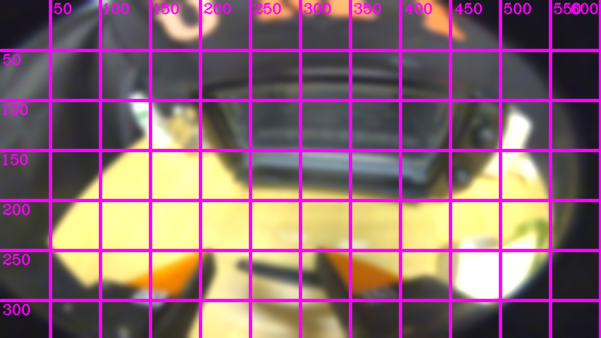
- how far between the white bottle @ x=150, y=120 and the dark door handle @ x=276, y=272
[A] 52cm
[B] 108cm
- [A]
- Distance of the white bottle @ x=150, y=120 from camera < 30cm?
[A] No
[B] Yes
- [A]
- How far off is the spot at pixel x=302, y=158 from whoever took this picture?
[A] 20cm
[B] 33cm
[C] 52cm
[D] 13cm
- [B]
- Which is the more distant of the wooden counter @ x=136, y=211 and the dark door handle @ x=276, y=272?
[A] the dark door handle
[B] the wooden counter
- [B]
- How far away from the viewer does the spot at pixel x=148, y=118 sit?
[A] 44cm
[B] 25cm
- [A]
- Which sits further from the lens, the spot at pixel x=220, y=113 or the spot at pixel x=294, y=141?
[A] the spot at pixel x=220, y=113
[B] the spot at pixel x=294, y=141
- [B]
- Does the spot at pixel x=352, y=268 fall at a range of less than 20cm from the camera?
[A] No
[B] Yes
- [B]
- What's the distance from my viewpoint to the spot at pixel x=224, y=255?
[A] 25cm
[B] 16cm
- [A]
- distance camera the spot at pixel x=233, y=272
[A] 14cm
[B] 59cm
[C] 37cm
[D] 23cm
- [D]
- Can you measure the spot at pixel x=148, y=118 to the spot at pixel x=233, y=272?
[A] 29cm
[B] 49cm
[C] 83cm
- [B]
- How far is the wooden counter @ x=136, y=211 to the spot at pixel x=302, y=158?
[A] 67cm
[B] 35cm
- [B]
